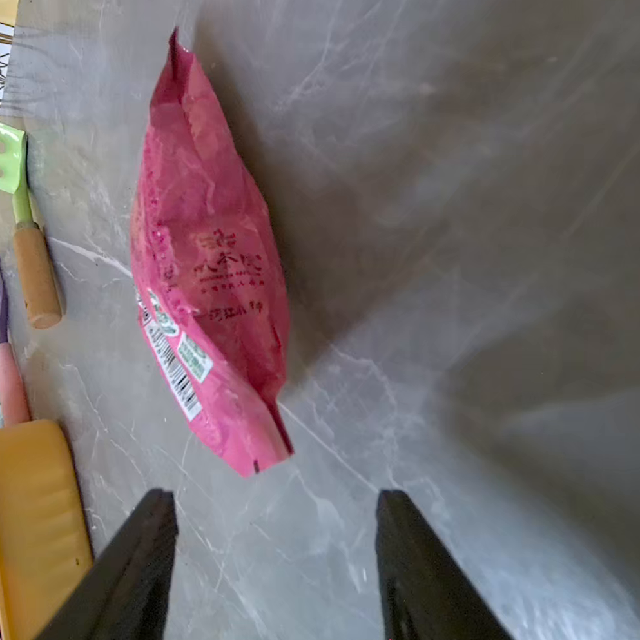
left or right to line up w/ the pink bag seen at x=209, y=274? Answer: Left.
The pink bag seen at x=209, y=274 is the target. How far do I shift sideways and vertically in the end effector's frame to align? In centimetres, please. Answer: 1.6 cm to the left and 3.6 cm up.
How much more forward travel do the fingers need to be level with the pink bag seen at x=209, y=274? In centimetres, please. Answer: ~3.6 cm.
